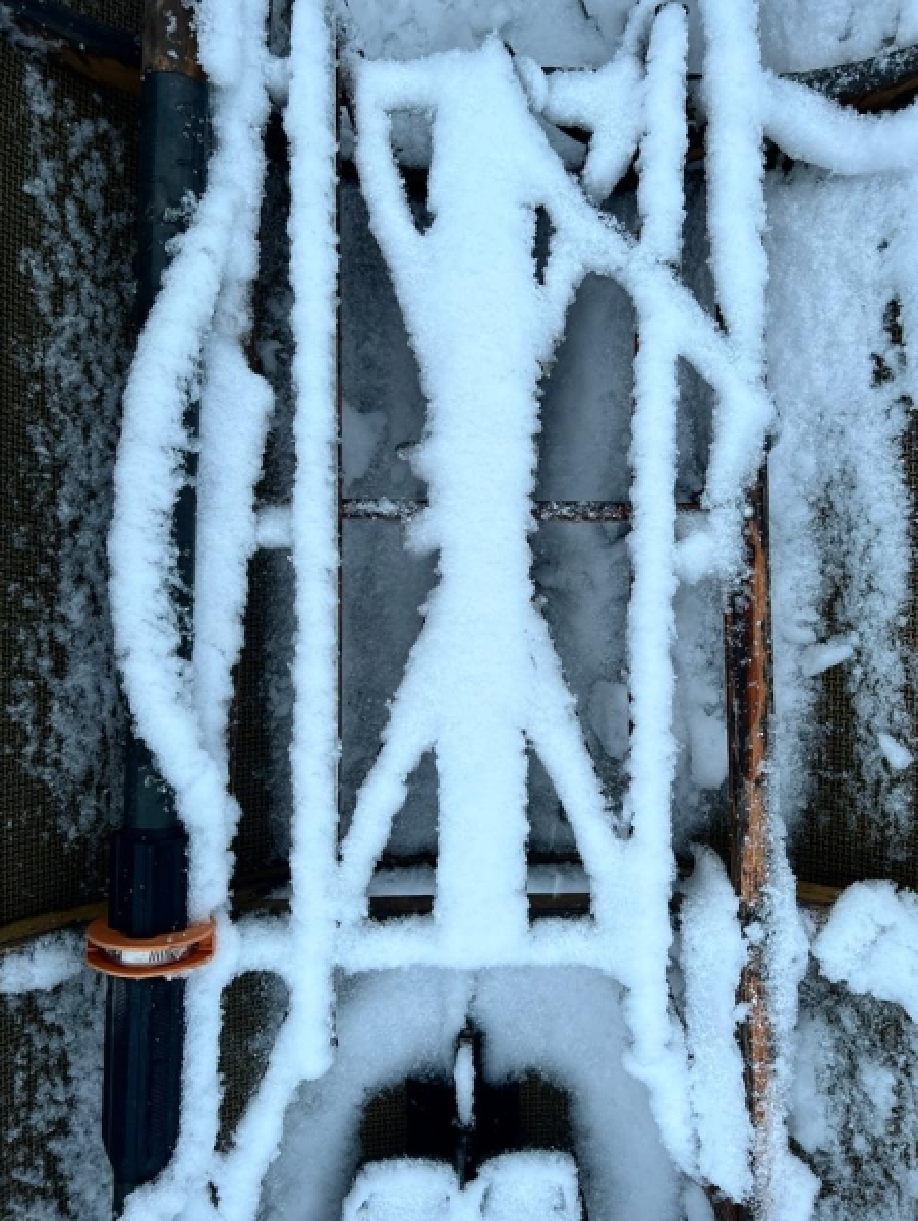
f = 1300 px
From end to end, how long is the orange plastic clamp? Reply in plain English.
The object referred to as the orange plastic clamp is roughly 50 mm long.
